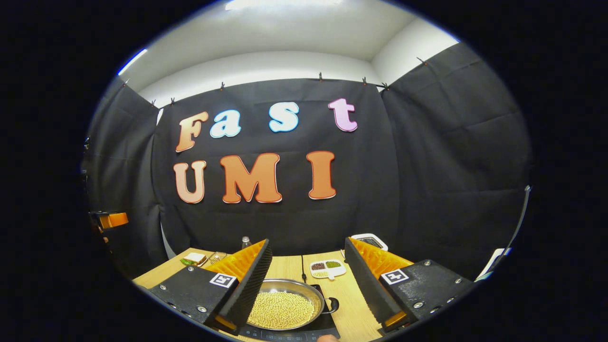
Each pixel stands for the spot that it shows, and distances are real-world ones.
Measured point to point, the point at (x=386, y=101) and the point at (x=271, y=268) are 145 cm apart.
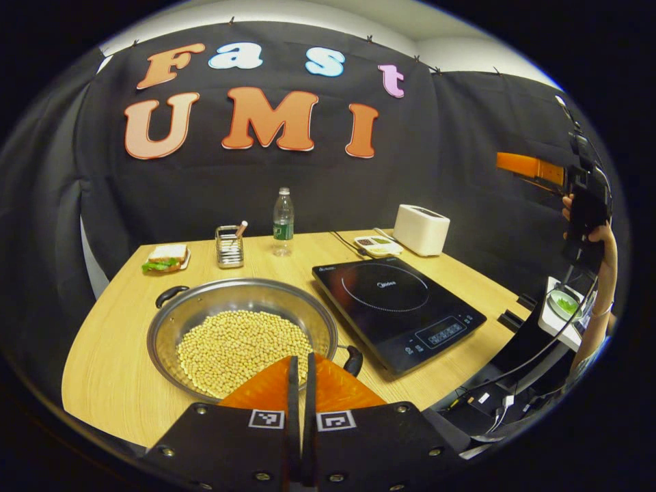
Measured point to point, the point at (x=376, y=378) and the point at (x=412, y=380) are 6 cm apart.
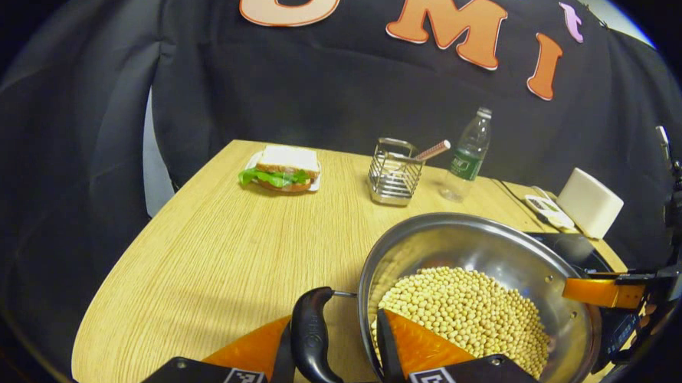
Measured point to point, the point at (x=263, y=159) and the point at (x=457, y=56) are 64 cm apart.
